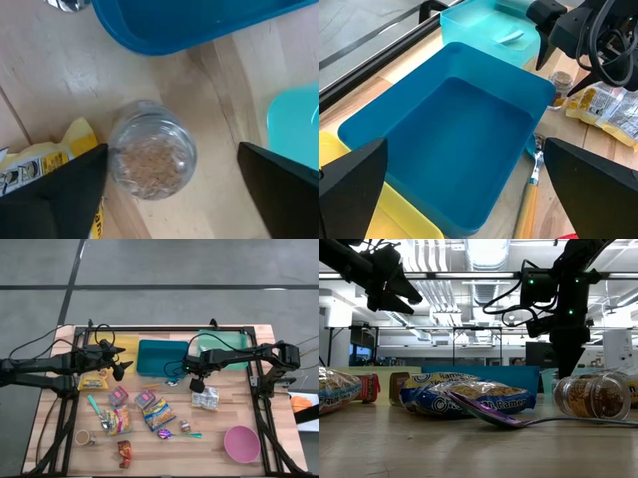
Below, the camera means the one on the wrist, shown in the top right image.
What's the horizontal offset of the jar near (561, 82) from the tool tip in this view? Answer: right 0.172 m
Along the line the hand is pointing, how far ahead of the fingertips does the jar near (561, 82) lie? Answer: approximately 0.283 m
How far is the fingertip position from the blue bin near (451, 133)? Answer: approximately 0.260 m
